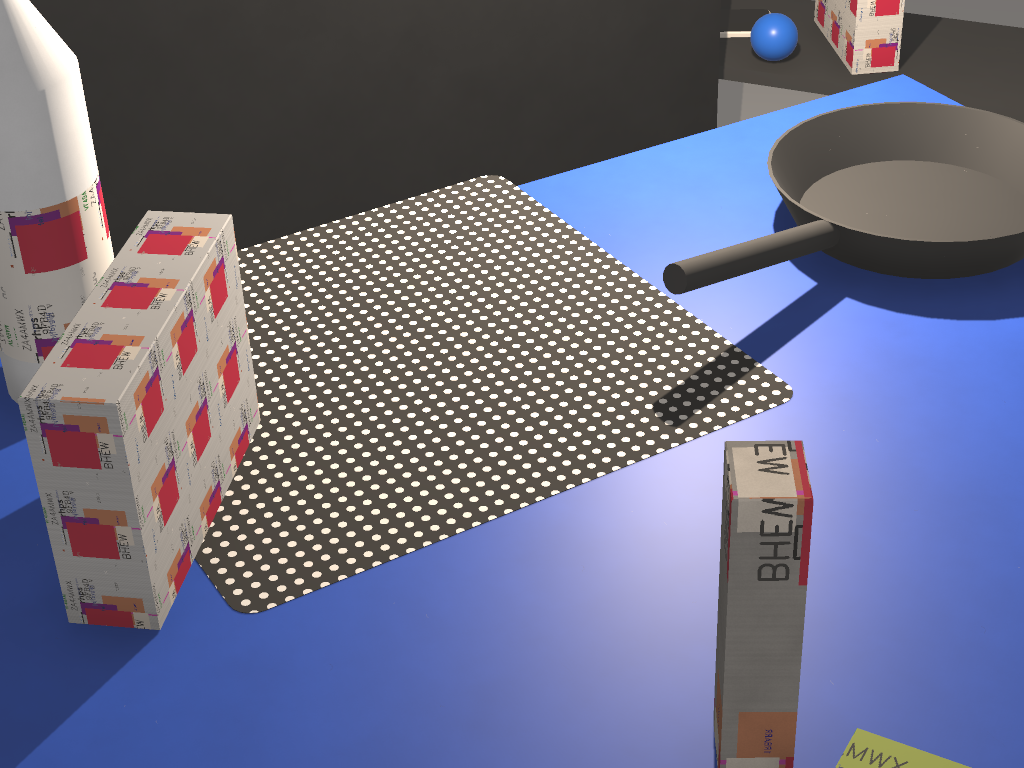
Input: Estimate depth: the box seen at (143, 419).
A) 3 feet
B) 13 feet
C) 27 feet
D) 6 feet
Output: A
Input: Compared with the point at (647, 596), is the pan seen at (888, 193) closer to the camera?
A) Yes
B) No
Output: B
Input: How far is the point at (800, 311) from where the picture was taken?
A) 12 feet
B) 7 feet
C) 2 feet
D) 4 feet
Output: D
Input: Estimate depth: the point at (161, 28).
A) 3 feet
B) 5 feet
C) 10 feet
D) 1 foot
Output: B
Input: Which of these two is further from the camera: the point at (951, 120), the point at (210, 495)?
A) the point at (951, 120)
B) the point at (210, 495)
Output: A
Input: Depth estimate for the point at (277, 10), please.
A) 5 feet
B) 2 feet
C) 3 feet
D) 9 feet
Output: A
